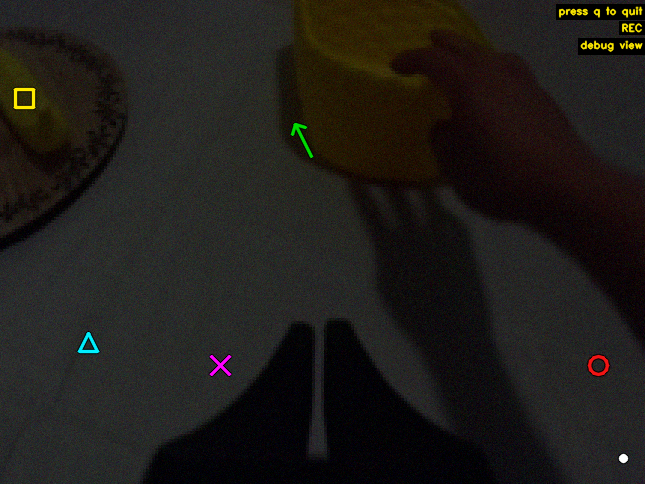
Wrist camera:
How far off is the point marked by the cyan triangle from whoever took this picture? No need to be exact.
260 millimetres
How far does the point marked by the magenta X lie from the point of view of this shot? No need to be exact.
275 millimetres
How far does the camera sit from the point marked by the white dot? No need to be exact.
293 millimetres
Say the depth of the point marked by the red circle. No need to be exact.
345 millimetres
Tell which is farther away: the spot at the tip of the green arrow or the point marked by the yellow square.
the spot at the tip of the green arrow
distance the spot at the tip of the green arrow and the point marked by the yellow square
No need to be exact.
229 millimetres
